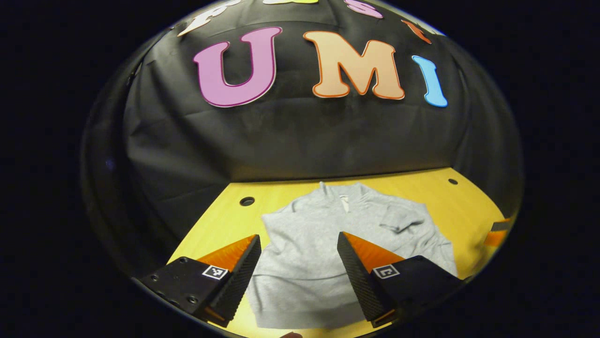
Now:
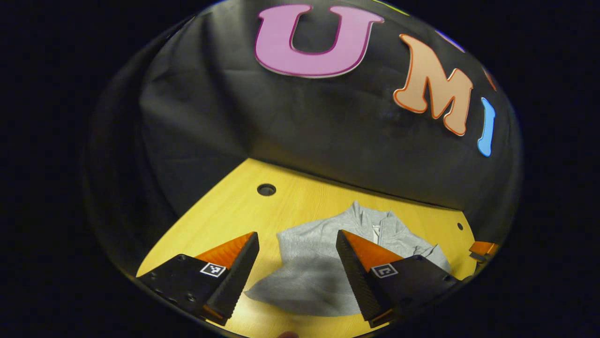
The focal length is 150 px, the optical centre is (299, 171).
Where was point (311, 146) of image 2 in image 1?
[270, 151]
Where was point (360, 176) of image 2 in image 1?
[316, 162]
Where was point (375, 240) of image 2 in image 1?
[342, 204]
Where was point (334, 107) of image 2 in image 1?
[272, 119]
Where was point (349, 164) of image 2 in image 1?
[303, 156]
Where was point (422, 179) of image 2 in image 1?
[371, 147]
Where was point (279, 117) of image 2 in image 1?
[240, 138]
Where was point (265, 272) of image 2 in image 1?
hidden
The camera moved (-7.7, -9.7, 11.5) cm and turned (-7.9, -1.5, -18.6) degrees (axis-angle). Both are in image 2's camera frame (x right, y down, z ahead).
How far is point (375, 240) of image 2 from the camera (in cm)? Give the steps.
Same point in image 1: (342, 204)
Lens distortion: too large to triangulate
Estimated depth: about 27.6 cm
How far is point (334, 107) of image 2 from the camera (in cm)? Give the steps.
Same point in image 1: (272, 119)
Lens distortion: too large to triangulate
Estimated depth: about 28.9 cm
